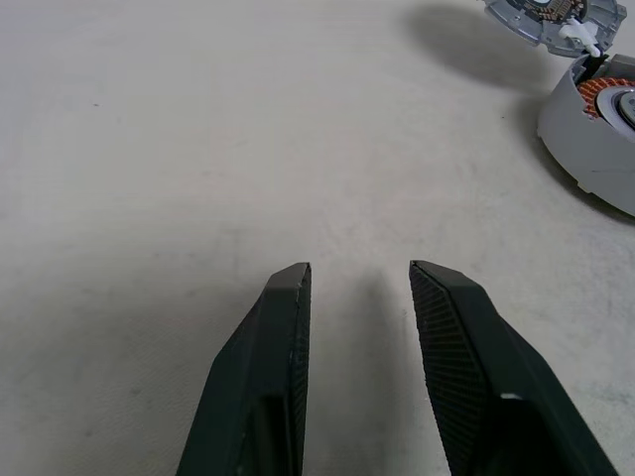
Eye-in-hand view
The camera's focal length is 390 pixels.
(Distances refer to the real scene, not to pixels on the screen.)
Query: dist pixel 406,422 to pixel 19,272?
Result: 4.4 in
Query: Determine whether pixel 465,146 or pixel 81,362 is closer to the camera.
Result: pixel 81,362
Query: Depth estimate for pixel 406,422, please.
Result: 3.8 in
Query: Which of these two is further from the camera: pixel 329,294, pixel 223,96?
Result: pixel 223,96
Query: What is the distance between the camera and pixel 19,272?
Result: 4.3 in
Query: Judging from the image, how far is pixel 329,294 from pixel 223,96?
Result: 3.8 in
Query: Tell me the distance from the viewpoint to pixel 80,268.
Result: 4.4 in
